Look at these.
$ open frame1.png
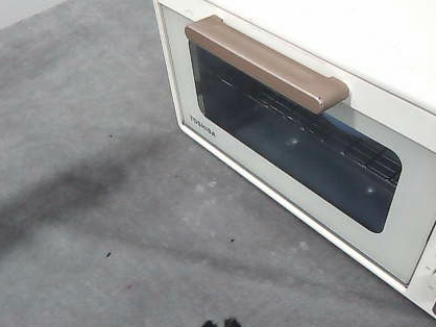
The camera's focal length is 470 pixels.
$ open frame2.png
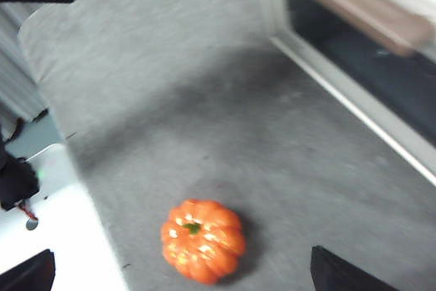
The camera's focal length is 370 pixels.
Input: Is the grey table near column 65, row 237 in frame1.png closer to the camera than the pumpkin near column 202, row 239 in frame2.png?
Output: No.
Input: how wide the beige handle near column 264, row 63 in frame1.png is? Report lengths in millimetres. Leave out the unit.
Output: 25
